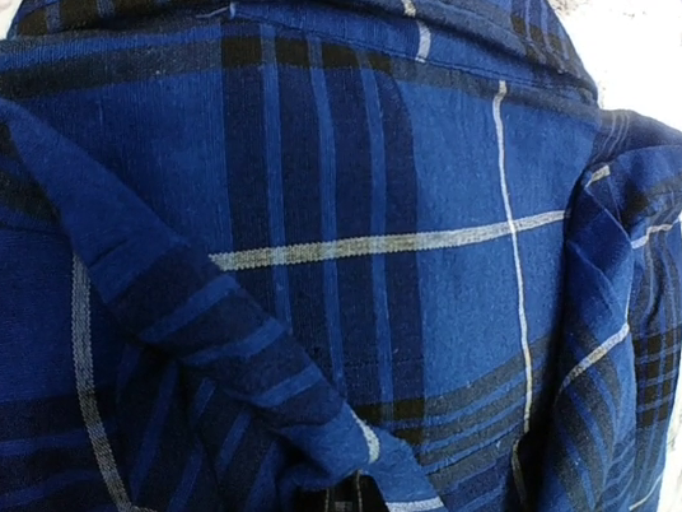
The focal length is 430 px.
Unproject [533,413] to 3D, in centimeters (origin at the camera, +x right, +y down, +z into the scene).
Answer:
(6.1, 5.0, 12.1)

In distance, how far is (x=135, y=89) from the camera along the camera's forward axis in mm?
65

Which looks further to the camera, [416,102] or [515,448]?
[515,448]

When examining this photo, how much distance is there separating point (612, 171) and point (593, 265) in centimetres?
4.0

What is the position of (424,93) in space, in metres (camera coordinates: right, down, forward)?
(0.019, -0.037, 0.092)

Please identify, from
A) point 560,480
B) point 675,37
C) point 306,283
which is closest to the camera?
point 306,283

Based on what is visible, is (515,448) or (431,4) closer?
(431,4)

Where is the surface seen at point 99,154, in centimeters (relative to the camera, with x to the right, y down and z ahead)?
(-4.1, -1.8, 6.4)

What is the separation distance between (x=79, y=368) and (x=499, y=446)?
0.110m

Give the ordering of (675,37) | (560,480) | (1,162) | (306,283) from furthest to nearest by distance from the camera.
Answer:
(675,37)
(560,480)
(306,283)
(1,162)

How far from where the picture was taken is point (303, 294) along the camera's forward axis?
0.082 meters

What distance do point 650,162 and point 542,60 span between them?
0.068 m

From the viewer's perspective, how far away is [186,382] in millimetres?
75

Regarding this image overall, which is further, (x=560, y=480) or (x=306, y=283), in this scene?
(x=560, y=480)

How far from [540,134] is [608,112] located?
4.7cm

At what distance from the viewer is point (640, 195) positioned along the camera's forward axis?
0.132m

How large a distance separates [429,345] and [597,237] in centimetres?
8.1

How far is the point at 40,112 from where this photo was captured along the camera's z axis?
0.193ft

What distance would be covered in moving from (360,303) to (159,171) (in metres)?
0.047

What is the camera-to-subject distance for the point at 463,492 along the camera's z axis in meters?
0.104

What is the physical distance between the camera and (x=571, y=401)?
4.47 inches

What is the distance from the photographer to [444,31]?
0.091 m

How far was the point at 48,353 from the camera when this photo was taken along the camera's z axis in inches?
2.46
